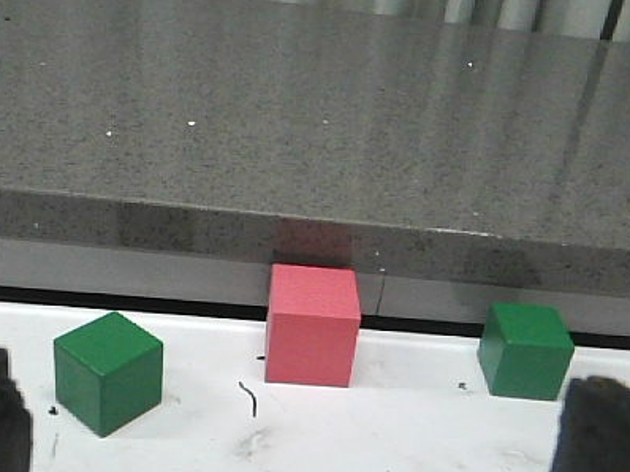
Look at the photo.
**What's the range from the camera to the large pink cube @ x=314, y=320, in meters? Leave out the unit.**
0.512

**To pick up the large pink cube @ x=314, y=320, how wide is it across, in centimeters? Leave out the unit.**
6.0

